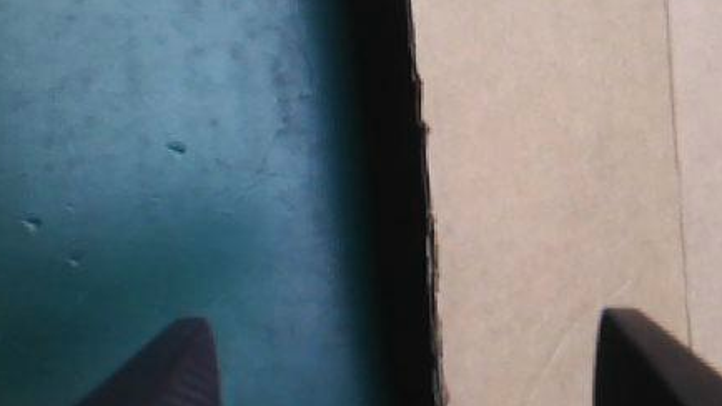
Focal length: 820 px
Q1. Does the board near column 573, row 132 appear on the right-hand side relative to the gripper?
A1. Yep

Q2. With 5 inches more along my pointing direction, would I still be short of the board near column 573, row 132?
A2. Nope

